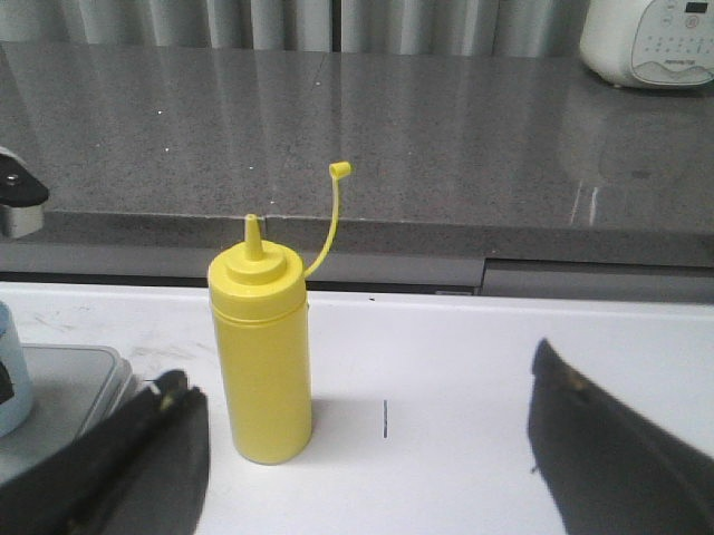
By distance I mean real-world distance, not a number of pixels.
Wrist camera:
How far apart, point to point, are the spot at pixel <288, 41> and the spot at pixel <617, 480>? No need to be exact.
44 inches
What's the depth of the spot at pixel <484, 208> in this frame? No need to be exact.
22 inches
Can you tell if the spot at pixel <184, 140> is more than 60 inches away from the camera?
no
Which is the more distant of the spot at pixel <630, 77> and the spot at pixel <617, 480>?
the spot at pixel <630, 77>
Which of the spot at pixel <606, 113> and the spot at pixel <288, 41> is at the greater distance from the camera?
the spot at pixel <288, 41>
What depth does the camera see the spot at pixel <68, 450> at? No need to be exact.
3 inches
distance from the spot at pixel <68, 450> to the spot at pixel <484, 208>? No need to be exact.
20 inches
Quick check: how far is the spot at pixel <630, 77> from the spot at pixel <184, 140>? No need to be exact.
26 inches
